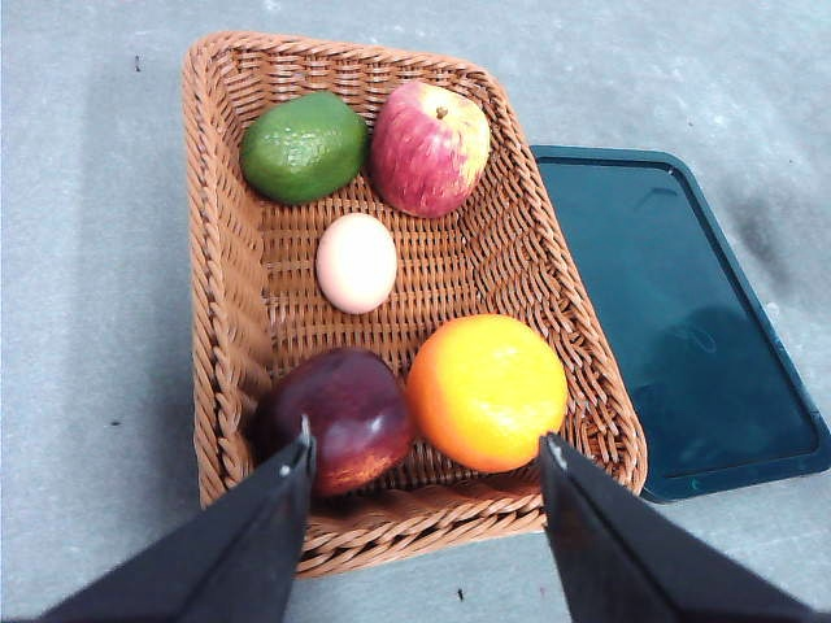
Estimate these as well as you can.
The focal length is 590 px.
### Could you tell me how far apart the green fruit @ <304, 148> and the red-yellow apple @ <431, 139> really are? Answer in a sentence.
The straight-line distance between the green fruit @ <304, 148> and the red-yellow apple @ <431, 139> is 7.0 cm.

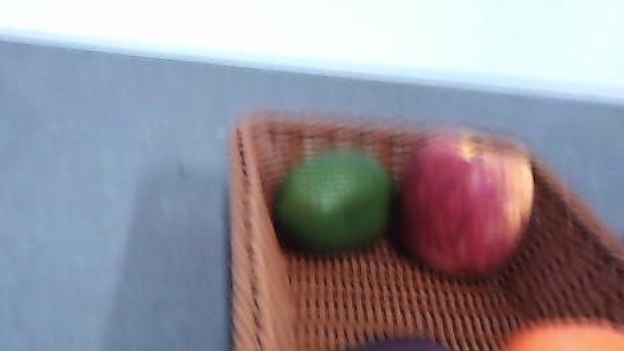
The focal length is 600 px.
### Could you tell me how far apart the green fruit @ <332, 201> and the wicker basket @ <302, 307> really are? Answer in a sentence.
The straight-line distance between the green fruit @ <332, 201> and the wicker basket @ <302, 307> is 6.1 cm.

